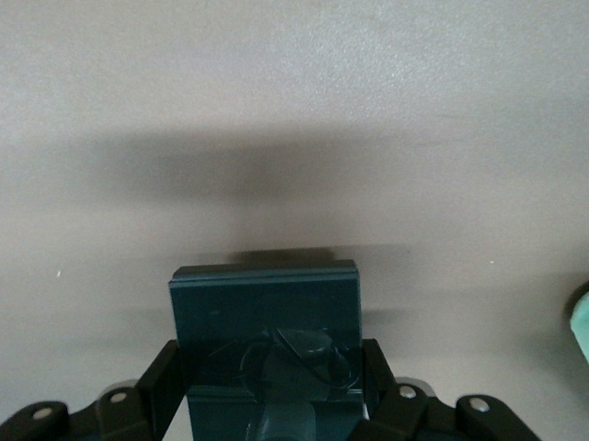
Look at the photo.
(1) Is the point at (199, 420) or the point at (71, 290) the nearer one?
Solution: The point at (199, 420).
(2) Is the point at (172, 73) more in the foreground than the point at (534, 422)? Write 1 for yes and 0 for no.
Solution: 1
(3) Please verify whether the lens is less than 380 millimeters from the point at (107, 225). Write 1 for yes and 0 for no.
Solution: 1
